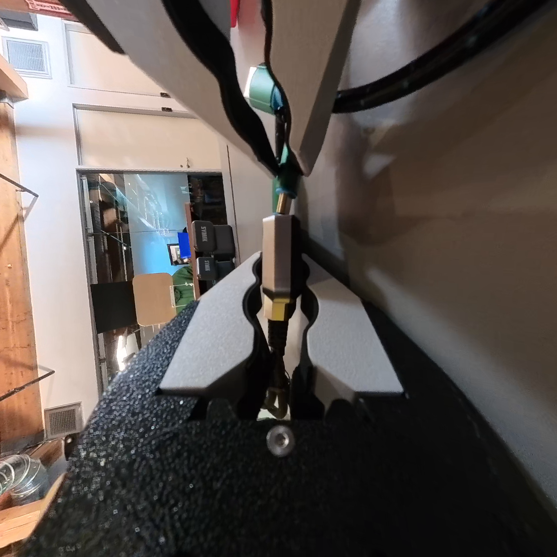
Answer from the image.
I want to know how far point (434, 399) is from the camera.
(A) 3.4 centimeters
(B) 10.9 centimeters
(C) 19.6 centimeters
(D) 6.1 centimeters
D
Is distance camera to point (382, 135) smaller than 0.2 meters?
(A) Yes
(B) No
A
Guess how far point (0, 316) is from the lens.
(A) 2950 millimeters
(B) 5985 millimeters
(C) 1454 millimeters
A
